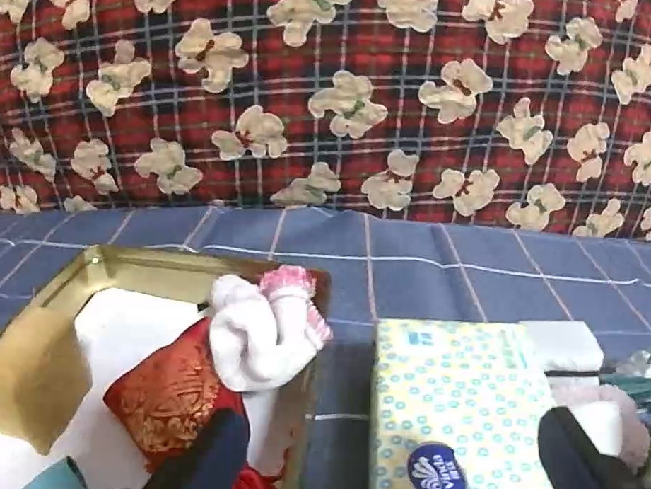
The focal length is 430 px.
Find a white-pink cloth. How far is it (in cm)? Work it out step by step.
Position in the image: (267, 329)
Opposite edges: (210, 338), (324, 320)
Size in pixels = √((324 - 210)² + (338 - 320)²) = 115 px
Actual size ≈ 5.6 cm
Depth = focal length × actual size / size in pixels = 430 × 5.6 / 115 = 20.9 cm
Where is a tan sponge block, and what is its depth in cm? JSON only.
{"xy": [32, 381], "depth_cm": 16.1}
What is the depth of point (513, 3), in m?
0.349
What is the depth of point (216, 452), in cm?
9.0
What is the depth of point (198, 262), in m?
0.283
